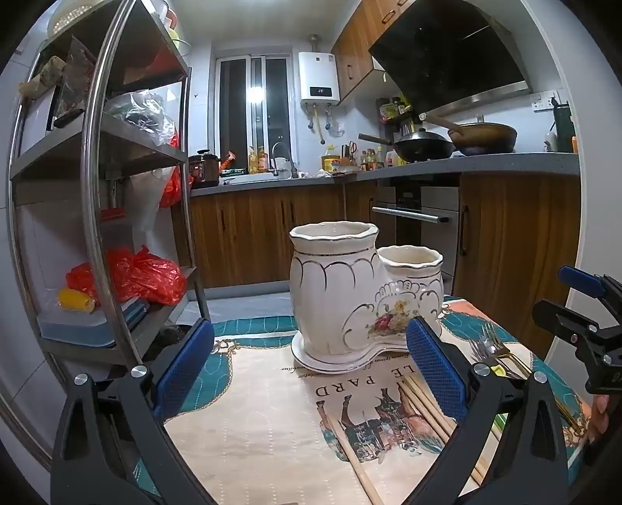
Depth reading at the point at [333, 230], in centimeters? No need to be exact.
Answer:
26
i need the depth for the white holder near [342, 295]
Measure in centimeters. No need to be exact.
Answer:
20
Less than 230 cm from the camera: is that where the point at [296, 209] is?
Answer:
yes
Is it the point at [299, 337] or the point at [385, 303] that's closer to the camera?
Answer:
point at [385, 303]
depth from camera for the point at [277, 374]
Measure in centimeters. No need to be exact.
Answer:
24
Distance of the point at [454, 171] from camera < 30 cm?
Answer:
no
Please estimate how far the point at [277, 374] lies from the white holder near [342, 295]. Measure in centimeters. No need to be exact.
Answer:
12
What is the distance between the camera and the point at [335, 325], in centimeters? No need to be exact.
Answer:
20
